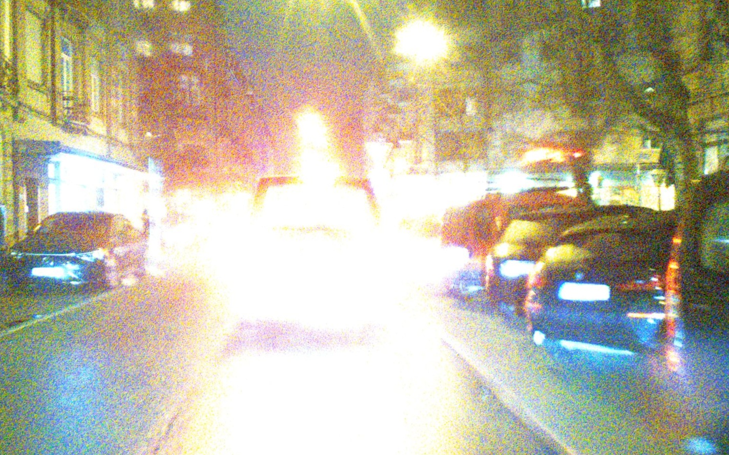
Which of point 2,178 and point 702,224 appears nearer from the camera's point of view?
point 702,224

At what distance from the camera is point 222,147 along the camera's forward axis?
248ft

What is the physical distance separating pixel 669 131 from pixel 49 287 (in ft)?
48.8

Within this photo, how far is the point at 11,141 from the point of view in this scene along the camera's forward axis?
21.8 meters

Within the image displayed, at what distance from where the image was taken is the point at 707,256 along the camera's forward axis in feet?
17.4

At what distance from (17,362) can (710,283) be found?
672 cm

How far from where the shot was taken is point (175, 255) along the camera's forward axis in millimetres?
28394

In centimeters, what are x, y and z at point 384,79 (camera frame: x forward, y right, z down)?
(2634, 65, -449)

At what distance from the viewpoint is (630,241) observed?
7638 millimetres

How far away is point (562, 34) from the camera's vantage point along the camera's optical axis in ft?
83.8

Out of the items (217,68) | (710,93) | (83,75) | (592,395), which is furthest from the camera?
(217,68)

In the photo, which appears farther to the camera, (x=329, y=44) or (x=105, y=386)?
(x=329, y=44)

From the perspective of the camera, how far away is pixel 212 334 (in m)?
10.4

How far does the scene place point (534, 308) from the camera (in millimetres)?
8322

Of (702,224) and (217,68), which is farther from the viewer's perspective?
(217,68)

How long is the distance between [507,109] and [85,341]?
149ft

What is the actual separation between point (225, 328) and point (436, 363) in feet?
11.0

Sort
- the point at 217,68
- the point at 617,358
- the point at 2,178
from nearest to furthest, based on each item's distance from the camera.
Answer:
the point at 617,358 < the point at 2,178 < the point at 217,68

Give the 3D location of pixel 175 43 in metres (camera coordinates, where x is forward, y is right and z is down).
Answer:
(59.72, -13.77, -12.80)

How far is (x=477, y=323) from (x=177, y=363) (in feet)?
15.6

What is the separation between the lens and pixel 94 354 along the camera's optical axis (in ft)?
28.9

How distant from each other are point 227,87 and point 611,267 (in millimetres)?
69060

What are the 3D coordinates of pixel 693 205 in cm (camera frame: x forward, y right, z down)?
(532, 208, -13)
